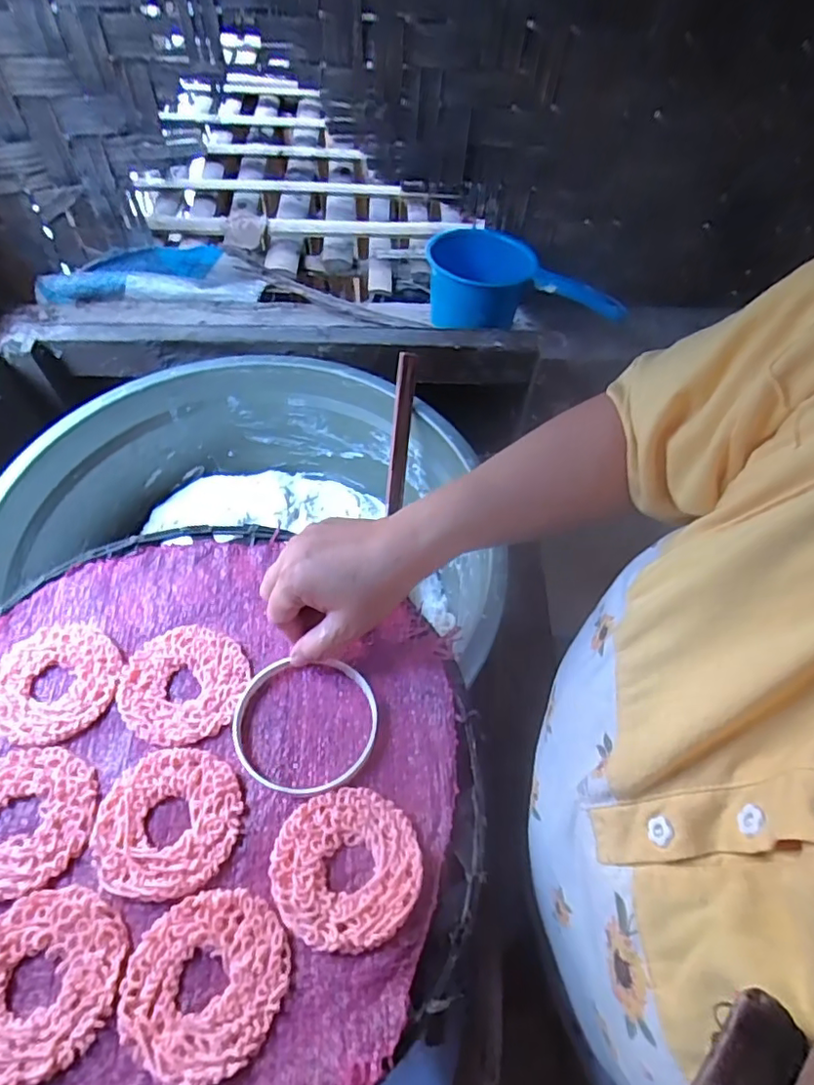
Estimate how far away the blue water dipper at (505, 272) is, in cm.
66.2
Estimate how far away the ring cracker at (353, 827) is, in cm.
32.0
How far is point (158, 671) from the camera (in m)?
0.379
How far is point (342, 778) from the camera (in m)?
0.360
